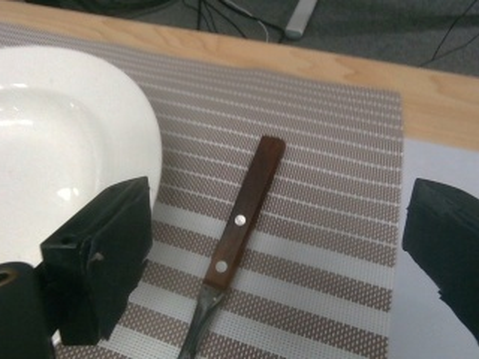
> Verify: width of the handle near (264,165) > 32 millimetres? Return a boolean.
False
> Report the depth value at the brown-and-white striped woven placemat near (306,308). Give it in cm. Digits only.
16.0
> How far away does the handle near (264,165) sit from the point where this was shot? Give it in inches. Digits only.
7.7
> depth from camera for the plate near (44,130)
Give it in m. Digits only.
0.210
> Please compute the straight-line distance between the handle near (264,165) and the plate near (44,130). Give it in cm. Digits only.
14.4
